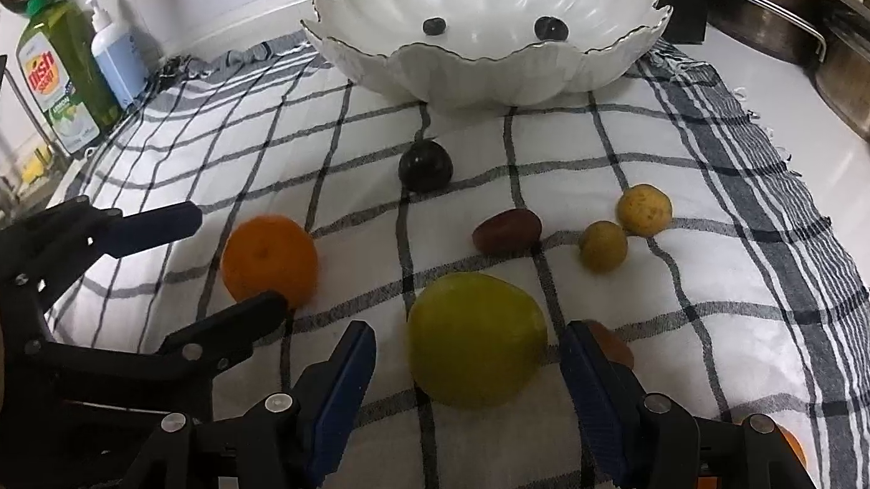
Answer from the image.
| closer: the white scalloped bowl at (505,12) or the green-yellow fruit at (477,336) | green-yellow fruit |
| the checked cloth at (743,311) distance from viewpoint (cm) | 14.2 |
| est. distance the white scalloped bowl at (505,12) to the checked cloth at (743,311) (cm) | 33.5 |
